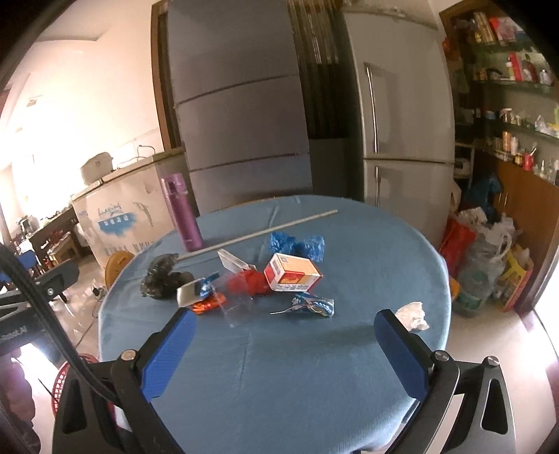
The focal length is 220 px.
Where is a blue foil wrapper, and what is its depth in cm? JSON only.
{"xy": [311, 248], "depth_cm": 41.9}
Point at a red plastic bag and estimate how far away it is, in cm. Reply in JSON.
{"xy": [458, 237], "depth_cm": 85.2}
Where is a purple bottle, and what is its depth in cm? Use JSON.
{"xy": [173, 185], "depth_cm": 48.0}
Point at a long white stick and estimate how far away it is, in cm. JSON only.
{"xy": [332, 212], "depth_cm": 66.5}
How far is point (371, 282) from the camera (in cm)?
38.3
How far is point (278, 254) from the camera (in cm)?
35.7
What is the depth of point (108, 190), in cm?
102.4
